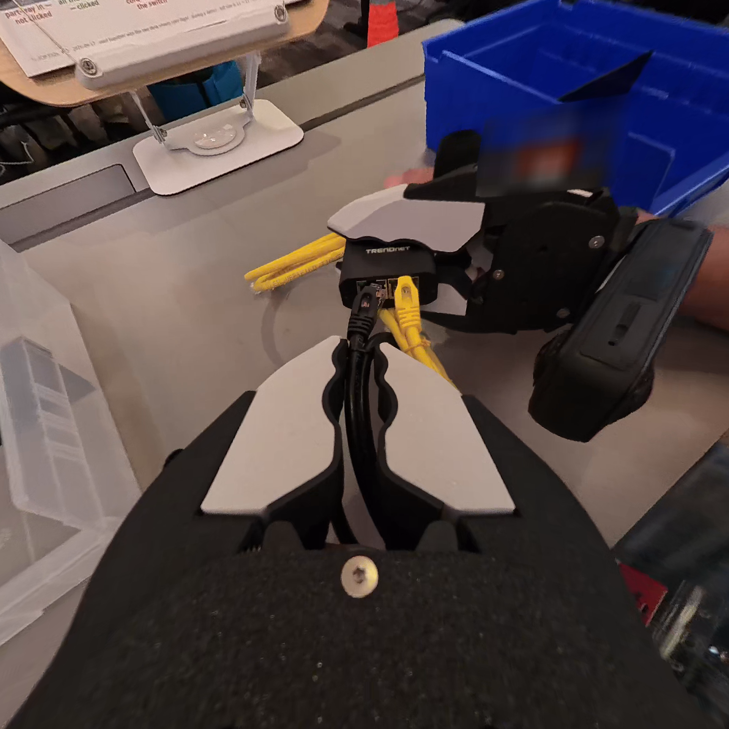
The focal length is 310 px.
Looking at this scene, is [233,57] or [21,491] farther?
[233,57]

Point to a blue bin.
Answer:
[591,71]

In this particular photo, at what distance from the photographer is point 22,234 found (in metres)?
0.39

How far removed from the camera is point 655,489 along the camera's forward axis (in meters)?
0.21

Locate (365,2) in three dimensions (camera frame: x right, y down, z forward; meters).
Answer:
(0.004, -2.542, 2.150)

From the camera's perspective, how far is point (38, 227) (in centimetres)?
39.1

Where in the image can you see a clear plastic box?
(47,394)

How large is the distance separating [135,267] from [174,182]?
0.15 meters

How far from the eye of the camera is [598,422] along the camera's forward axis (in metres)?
0.10

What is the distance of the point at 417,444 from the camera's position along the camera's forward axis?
7.7cm

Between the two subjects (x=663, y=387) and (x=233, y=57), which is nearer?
(x=663, y=387)

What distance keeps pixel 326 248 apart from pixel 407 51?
2.029ft

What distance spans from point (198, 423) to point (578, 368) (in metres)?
0.26

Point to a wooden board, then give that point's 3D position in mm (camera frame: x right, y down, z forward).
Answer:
[55, 93], at (-287, -252, 284)

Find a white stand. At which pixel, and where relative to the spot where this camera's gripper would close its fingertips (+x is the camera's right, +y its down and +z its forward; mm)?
(221, 145), offset (-203, -301, 292)

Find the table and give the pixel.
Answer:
(157,276)

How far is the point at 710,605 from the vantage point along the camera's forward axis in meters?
0.22

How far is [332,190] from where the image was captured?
1.262ft

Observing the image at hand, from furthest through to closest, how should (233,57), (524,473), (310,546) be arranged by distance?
(233,57)
(310,546)
(524,473)

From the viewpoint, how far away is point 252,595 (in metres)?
0.05

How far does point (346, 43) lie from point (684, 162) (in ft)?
9.63

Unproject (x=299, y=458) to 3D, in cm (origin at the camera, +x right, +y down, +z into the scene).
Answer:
(-1.6, 2.2, 7.3)
